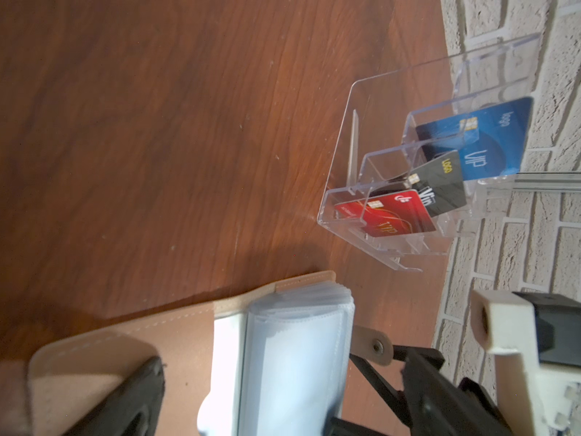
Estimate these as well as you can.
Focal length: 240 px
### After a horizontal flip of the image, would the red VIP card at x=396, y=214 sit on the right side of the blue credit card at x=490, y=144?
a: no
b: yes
b

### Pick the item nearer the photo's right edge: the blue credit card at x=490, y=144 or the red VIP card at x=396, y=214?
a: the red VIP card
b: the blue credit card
b

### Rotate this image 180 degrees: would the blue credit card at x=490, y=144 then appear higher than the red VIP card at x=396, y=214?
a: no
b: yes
a

